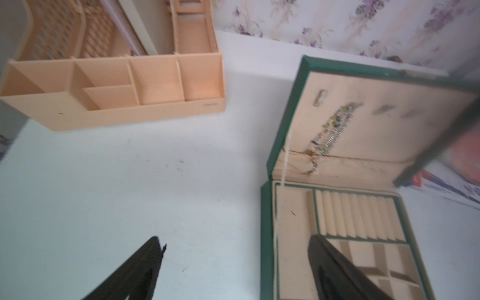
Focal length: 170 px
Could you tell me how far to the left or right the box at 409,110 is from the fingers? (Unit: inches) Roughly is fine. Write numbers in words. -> Nine inches to the right.
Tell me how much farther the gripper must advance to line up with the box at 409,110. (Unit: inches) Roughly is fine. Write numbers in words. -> Six inches.
